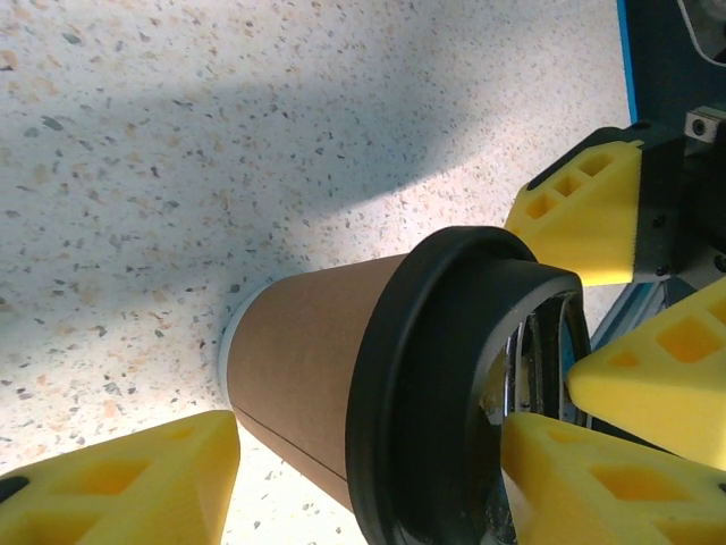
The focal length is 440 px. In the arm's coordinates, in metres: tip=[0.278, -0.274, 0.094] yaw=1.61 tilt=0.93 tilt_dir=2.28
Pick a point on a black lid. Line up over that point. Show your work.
Black lid: pixel (422, 449)
Where the gripper would land: (368, 434)
Gap right in the image ≈ 0.002 m
Gap up in the image ≈ 0.000 m
Image right, in the arm's axes = (cos(yaw), sin(yaw)) = (cos(1.61), sin(1.61)) = (-0.039, 0.999)
Image up, in the arm's axes = (-sin(yaw), cos(yaw)) = (-0.999, -0.039)
Move = gap right * image right + gap up * image up = 0.002 * (-0.039, 0.999) + 0.000 * (-0.999, -0.039) = (0.000, 0.002) m
New position = tip + move = (0.278, -0.274) + (0.000, 0.002) = (0.278, -0.272) m
Length of the move = sqrt(0.000^2 + 0.002^2) = 0.002 m
Lined up already (within 0.02 m)? 0.002 < 0.02, so yes
